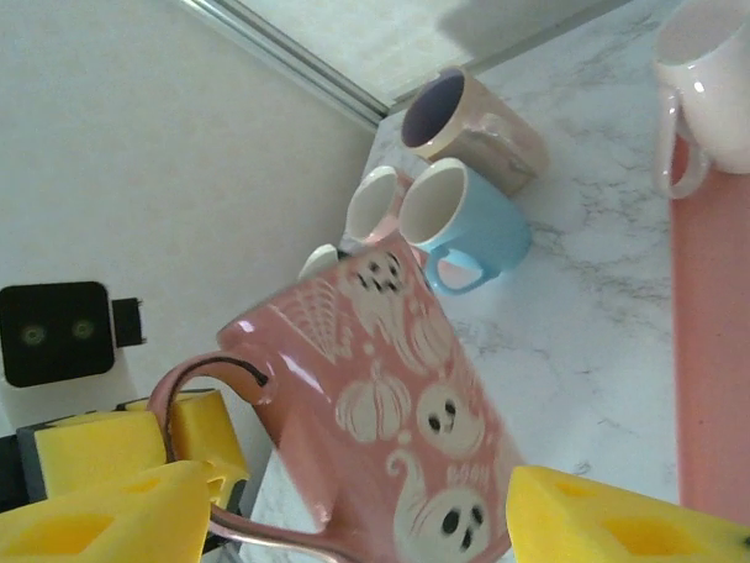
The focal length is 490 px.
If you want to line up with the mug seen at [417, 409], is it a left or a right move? Confirmed: right.
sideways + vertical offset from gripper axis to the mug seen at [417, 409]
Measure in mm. The gripper should go 19 mm to the right and 24 mm down.
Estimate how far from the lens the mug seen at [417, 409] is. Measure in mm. Looks like 155 mm.
